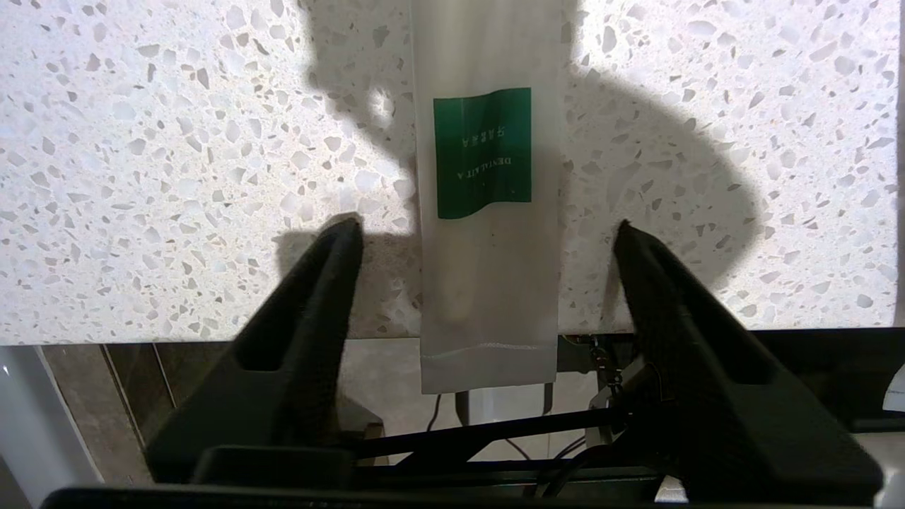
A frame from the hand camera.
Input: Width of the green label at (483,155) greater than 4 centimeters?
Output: No
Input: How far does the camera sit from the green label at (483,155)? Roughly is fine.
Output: 0.12 meters
